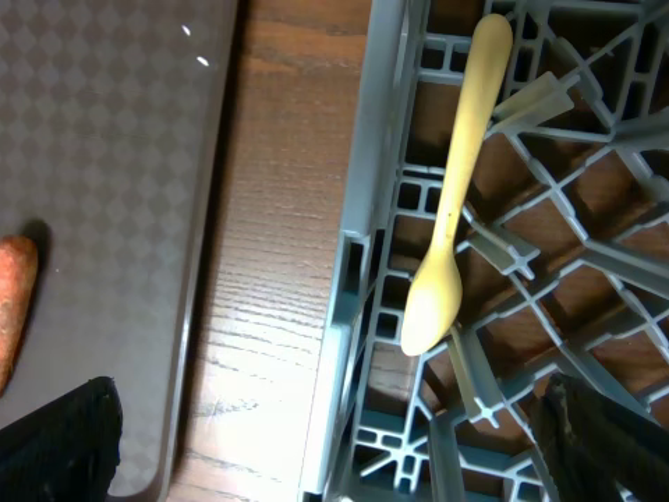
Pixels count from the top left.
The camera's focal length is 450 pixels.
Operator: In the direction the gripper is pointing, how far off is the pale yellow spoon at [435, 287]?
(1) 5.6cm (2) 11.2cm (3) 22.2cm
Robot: 2
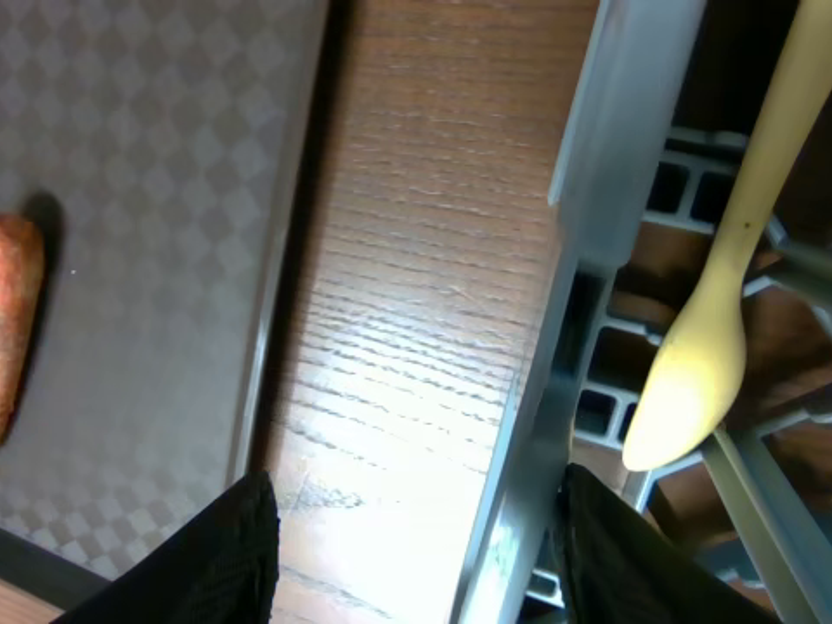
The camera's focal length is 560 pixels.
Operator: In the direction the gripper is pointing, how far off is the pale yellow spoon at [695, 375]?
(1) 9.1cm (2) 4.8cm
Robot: 2
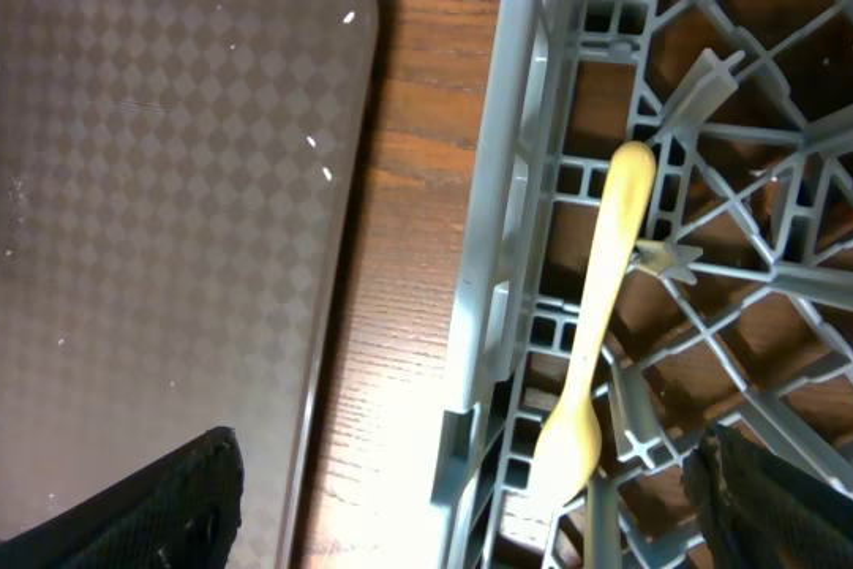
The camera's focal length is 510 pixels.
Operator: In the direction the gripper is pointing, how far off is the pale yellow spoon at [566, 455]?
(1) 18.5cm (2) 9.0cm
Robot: 2
